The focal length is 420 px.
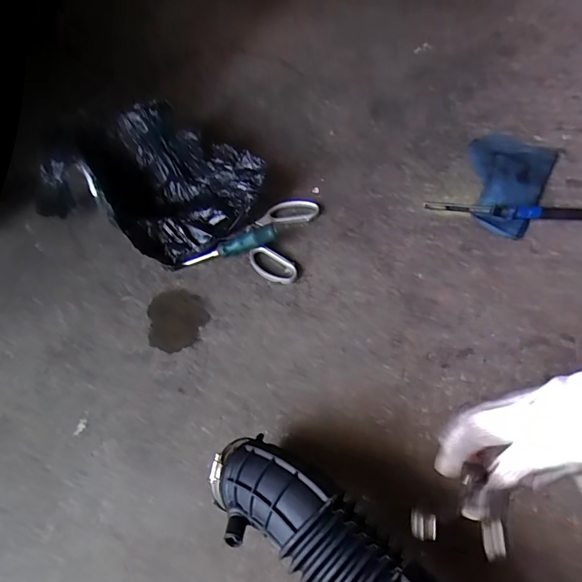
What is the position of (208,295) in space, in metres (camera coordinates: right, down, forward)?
(-0.128, 0.008, 0.658)

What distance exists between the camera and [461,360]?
56.1cm

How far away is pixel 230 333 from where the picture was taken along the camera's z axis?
615 mm

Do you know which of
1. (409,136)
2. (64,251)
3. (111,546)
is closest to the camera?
(111,546)

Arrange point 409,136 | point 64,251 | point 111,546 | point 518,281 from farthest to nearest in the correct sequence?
point 409,136 → point 64,251 → point 518,281 → point 111,546

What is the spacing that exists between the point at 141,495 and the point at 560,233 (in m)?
0.729

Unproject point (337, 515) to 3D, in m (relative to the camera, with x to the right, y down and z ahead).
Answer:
(0.041, 0.197, 0.371)

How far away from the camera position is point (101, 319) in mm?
648

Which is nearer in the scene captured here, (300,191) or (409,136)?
(300,191)

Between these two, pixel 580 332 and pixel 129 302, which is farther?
pixel 129 302

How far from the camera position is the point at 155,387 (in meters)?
0.574

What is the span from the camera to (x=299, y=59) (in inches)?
44.79

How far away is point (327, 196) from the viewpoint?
0.777 meters

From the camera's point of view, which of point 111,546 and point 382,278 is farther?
point 382,278

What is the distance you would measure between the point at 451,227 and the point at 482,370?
27.0 centimetres

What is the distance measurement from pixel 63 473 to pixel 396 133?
33.71 inches

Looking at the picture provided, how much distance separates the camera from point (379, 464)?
1.628ft

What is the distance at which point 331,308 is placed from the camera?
629mm

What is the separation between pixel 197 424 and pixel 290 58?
3.301ft

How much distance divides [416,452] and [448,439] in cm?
14.3

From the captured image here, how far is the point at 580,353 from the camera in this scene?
1.856ft

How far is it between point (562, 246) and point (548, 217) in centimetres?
6.3

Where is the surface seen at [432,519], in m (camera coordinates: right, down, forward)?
(0.093, 0.150, 0.278)
